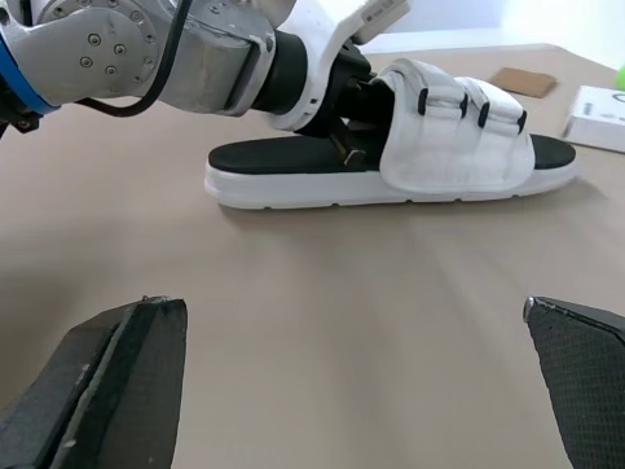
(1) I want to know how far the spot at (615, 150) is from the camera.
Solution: Approx. 440 millimetres.
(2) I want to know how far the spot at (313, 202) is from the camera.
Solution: Approx. 330 millimetres.
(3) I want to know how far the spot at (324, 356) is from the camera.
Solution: Approx. 234 millimetres.
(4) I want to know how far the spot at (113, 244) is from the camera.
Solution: Approx. 308 millimetres.
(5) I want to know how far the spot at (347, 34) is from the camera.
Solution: Approx. 283 millimetres.
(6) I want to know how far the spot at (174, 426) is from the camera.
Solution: Approx. 84 millimetres.
